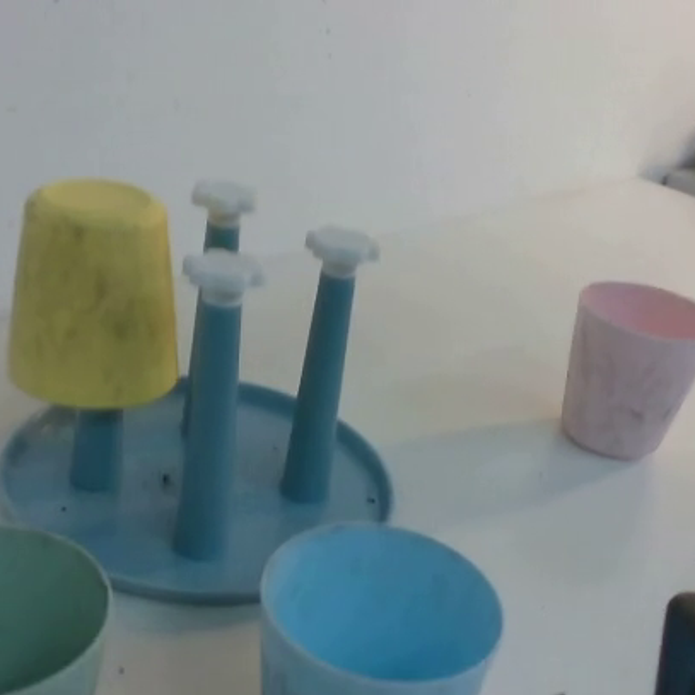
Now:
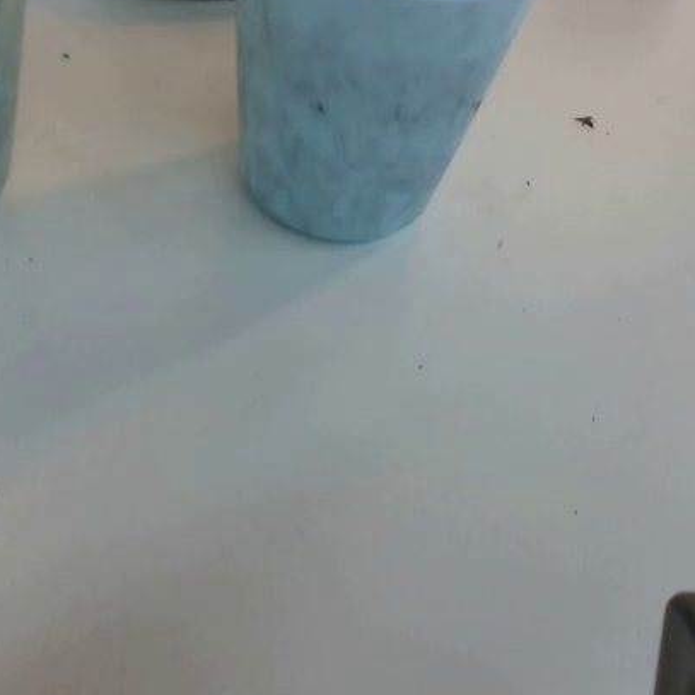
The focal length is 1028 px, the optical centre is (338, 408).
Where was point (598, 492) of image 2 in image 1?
out of view
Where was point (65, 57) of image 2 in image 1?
[121, 672]
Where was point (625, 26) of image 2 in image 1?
[589, 596]
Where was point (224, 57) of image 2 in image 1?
[252, 657]
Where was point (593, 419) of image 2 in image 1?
out of view
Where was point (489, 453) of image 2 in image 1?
out of view
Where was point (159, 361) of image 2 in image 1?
out of view
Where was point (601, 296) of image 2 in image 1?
out of view
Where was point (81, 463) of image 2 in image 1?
out of view
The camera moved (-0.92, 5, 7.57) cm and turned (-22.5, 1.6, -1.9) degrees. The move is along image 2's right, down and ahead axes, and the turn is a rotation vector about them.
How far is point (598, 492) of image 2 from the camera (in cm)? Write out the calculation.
Same point in image 1: out of view, so can't triangulate
Depth by eye ≈ 25.8 cm
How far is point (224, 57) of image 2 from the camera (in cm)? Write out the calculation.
Same point in image 1: (252, 657)
Lens distortion: small
With the camera's turn undone = (252, 657) rotated by (22.5, -1.6, 1.9) degrees = (223, 244)
Disparity in y = 244 - 57 = 187 px
Pixels from centre = 244 - 408 = -164 px
Depth = (focal length · move down - pixels from centre · move ahead) / disparity = (1028 · 5 - (-164) · 7.57) / 187 = (5140 - (-1241.48)) / 187 = 6381.48 / 187 = 34.1 cm
